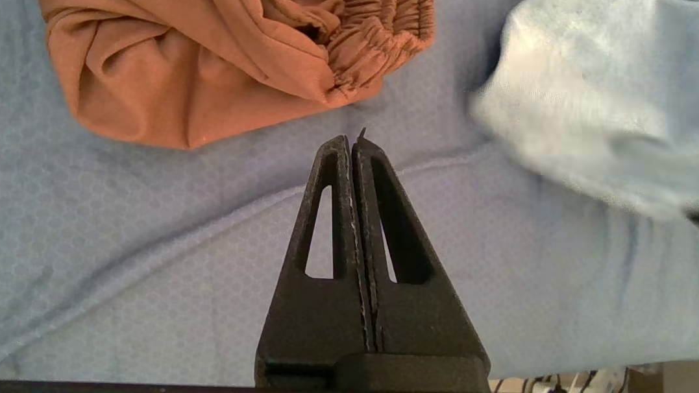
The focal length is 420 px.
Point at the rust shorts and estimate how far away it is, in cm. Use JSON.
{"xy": [189, 55], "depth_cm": 23.8}
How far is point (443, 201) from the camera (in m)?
0.337
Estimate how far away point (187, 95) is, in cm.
24.3
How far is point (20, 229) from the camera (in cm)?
23.3
